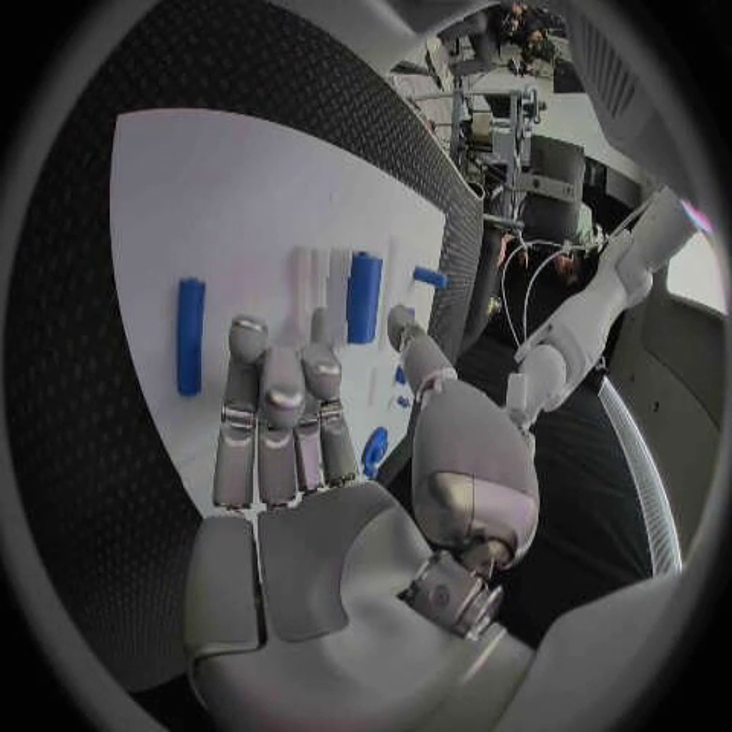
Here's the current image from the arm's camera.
The spot at <331, 165> — depth? In m, please. Reply in plain English.
Answer: Roughly 0.129 m.
From where the camera stands, is the spot at <278, 217> or the spot at <382, 468> closer? Reply in plain English.
Answer: The nearer one is the spot at <278, 217>.
how much further back is the spot at <362, 202> compared to the spot at <330, 166>
In m, please. Reply in plain English.
Answer: The gap is 0.035 m.
When you look at this picture and think about how far things are from the camera, which would you say is nearer, the spot at <366, 394> or the spot at <476, 208>? Reply in plain English.
Answer: The spot at <366, 394> is closest.
need distance the spot at <331, 165> to the spot at <330, 166>
In m, please. Reply in plain English.
Answer: It's about 0.002 m.
